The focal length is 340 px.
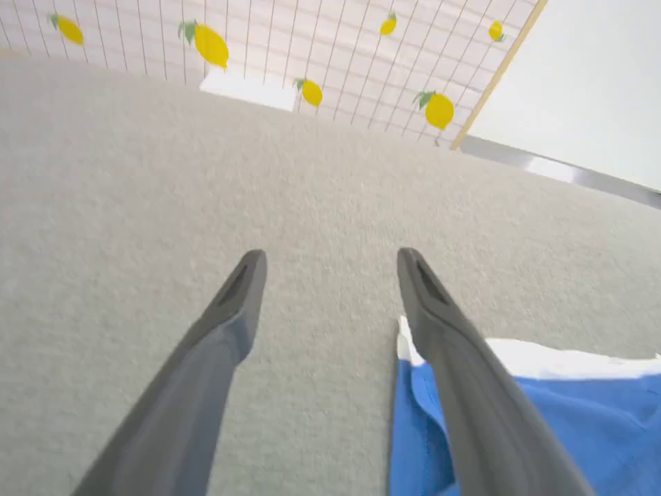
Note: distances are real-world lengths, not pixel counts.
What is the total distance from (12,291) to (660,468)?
1.318ft

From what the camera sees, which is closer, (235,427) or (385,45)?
(235,427)

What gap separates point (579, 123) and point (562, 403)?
1185mm

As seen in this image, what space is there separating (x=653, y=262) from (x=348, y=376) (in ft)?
1.312

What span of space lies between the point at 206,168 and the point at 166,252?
0.300 ft

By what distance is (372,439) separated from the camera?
0.186 metres

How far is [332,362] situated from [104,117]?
11.41 inches

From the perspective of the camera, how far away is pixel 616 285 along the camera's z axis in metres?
0.328

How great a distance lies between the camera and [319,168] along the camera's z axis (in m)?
0.317

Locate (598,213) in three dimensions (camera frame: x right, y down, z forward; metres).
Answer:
(0.334, -0.044, 0.423)

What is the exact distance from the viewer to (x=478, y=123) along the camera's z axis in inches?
42.72

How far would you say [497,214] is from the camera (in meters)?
0.348

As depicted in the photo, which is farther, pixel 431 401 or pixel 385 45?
pixel 385 45

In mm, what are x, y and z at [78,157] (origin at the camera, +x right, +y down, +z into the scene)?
(-198, -71, 251)

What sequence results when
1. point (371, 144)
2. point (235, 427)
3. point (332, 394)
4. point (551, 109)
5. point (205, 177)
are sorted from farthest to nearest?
point (551, 109) > point (371, 144) > point (205, 177) > point (332, 394) > point (235, 427)

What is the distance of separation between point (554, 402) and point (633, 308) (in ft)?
0.557

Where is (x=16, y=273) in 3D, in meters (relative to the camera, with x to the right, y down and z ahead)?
(-0.183, 0.015, 0.185)

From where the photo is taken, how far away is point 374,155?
0.361 m

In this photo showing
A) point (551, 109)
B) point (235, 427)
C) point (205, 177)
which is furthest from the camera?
point (551, 109)

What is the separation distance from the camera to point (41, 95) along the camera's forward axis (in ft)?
0.958

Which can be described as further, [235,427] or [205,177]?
[205,177]

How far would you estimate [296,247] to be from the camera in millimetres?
248

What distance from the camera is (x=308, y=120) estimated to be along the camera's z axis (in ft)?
1.230
